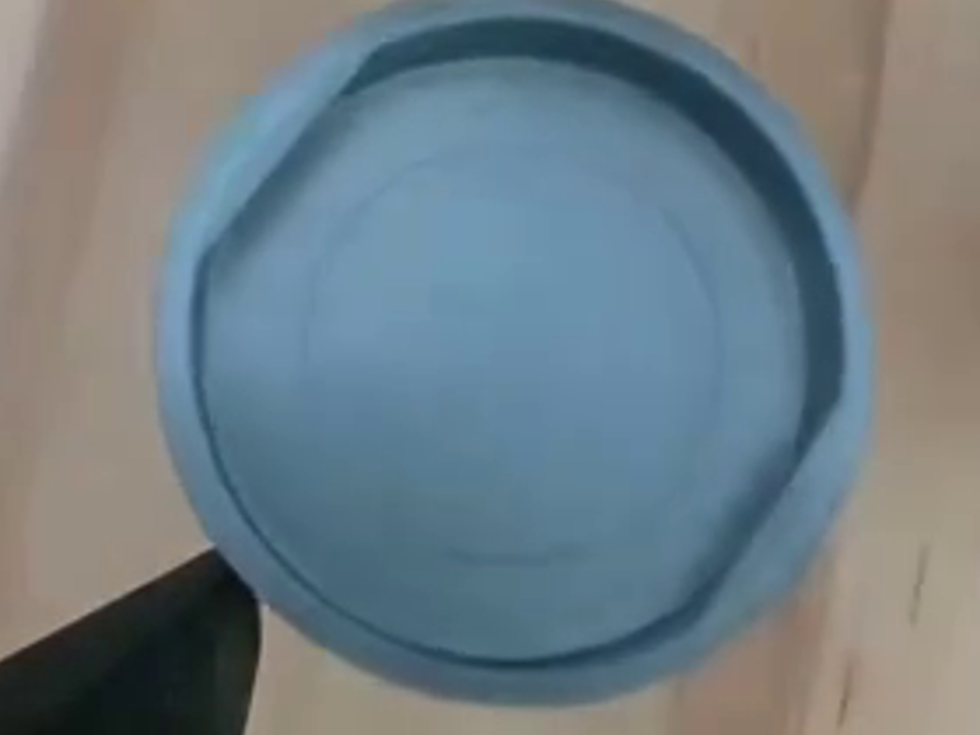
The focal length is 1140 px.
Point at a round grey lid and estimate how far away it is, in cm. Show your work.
Location: (516, 334)
Endpoints: (159, 346), (866, 346)
Size in pixels = 866 - 159 = 707 px
True size ≈ 6.4 cm
Depth = focal length * true size / size in pixels = 1140 * 6.4 / 707 = 10.3 cm
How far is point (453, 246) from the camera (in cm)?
10.6
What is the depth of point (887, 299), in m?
0.200
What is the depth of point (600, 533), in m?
0.104
